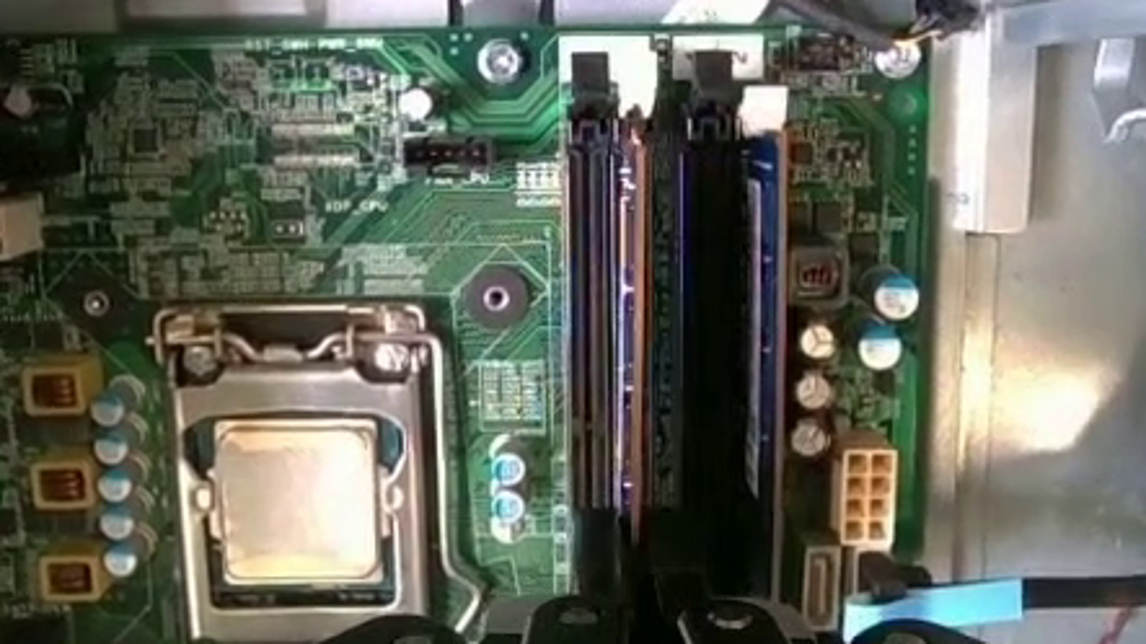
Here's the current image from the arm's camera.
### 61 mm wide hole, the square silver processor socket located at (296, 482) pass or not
yes

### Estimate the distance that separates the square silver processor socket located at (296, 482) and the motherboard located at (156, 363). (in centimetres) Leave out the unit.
3.4

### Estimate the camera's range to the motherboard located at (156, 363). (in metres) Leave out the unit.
0.191

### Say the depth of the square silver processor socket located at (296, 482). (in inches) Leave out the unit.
7.5

